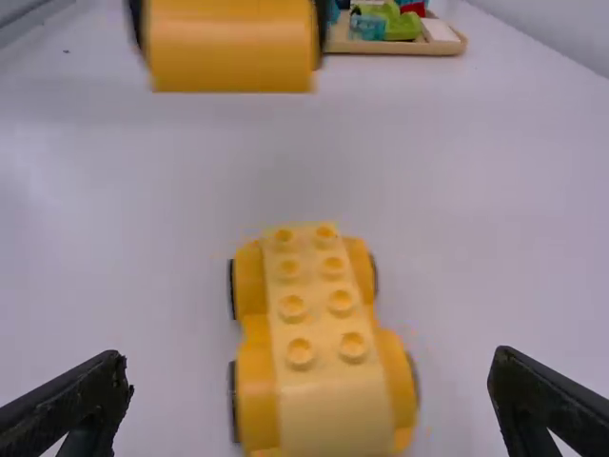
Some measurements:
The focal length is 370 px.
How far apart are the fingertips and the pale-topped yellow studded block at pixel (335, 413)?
24 mm

